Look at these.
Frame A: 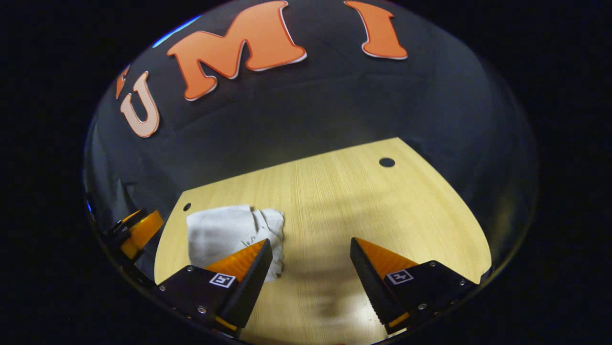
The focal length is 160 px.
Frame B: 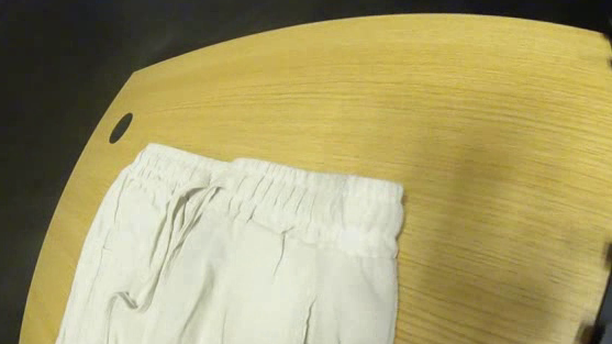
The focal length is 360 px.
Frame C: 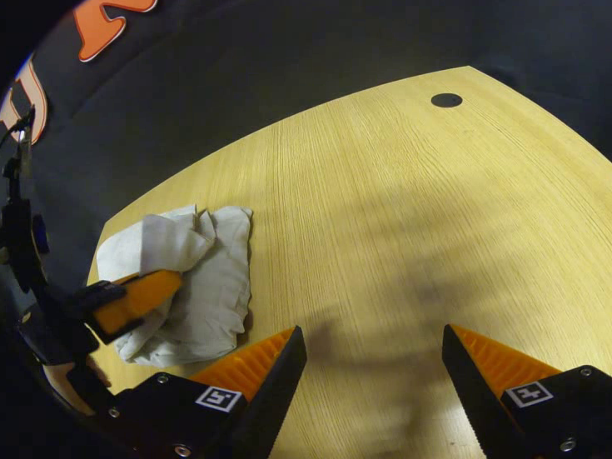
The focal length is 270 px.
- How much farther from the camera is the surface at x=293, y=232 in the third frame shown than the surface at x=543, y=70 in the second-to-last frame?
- 15.5 cm
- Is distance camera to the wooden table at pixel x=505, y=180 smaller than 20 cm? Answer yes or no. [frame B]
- yes
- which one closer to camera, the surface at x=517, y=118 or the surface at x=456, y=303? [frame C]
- the surface at x=456, y=303
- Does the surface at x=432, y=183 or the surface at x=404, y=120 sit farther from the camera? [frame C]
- the surface at x=404, y=120
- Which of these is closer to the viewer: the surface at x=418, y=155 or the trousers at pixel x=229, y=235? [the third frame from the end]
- the trousers at pixel x=229, y=235
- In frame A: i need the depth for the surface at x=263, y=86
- 33.8 cm
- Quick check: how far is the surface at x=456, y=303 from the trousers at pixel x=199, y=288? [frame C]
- 27.6 cm
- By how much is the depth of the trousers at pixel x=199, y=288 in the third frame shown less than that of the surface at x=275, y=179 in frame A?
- 23.5 cm
